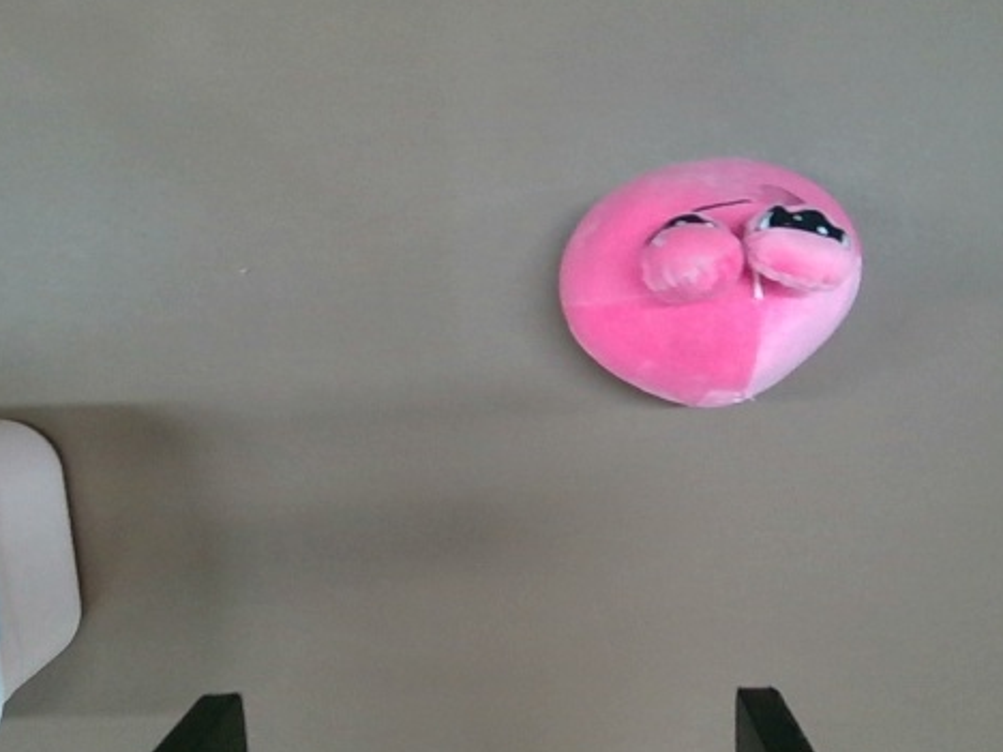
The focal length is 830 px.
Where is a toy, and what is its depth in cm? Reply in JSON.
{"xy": [714, 281], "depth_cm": 40.7}
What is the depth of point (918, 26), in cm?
56.5
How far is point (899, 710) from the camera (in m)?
0.636
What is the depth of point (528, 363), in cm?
61.6
